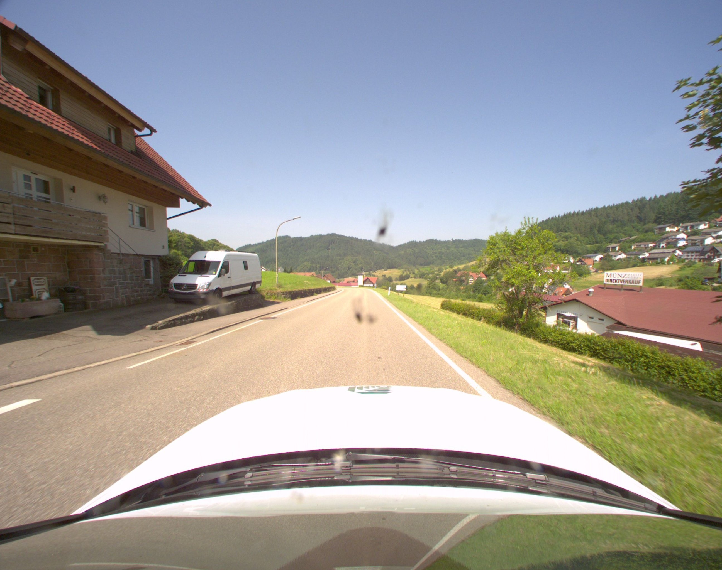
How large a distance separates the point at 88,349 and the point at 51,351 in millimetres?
564

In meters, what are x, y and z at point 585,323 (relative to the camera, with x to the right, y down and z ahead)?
(24.45, 4.43, 30.11)

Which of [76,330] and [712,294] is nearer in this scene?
[712,294]

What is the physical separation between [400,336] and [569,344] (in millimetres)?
18273

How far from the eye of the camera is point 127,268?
11567 mm

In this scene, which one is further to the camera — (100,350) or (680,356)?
(680,356)

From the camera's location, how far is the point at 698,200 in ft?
12.1

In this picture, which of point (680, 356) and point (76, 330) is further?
point (680, 356)

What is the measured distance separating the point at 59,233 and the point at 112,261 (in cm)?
262

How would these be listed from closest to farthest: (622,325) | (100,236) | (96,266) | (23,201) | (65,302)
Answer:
(23,201), (65,302), (96,266), (100,236), (622,325)

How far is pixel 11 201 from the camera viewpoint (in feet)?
23.3

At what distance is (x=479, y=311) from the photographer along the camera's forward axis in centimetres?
3034

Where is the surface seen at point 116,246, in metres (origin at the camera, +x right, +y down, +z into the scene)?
(-11.03, -1.61, 11.91)

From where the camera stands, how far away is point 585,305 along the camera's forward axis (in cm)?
3013

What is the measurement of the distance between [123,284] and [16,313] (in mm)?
3479

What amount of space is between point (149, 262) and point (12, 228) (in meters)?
7.80

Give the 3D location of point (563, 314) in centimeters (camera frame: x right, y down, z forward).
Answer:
(2383, 366, 3264)

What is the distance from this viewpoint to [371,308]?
52.6 ft

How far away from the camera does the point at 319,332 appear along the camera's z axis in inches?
337

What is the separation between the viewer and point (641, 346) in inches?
611

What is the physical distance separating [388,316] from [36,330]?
36.1 ft

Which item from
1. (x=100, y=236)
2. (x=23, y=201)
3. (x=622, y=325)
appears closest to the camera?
(x=23, y=201)

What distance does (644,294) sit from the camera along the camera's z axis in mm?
30774
